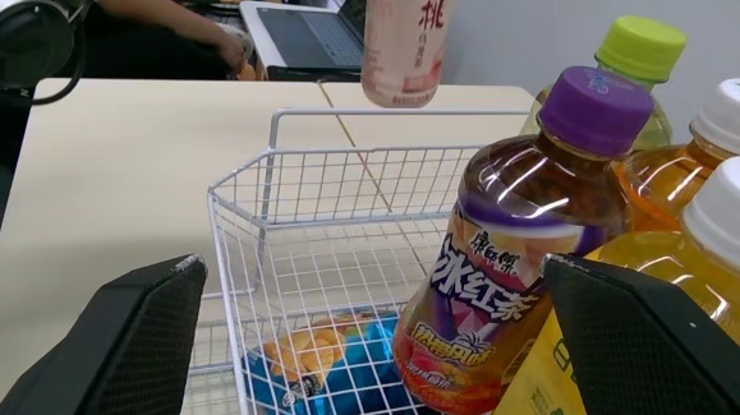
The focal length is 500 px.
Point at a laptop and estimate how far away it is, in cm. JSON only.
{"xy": [316, 41], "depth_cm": 126.5}
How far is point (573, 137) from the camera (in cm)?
15.7
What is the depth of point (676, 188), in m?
0.185
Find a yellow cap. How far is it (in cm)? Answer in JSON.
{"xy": [642, 47], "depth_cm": 24.5}
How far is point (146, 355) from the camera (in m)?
0.071
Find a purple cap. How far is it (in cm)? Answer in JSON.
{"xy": [594, 109], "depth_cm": 15.0}
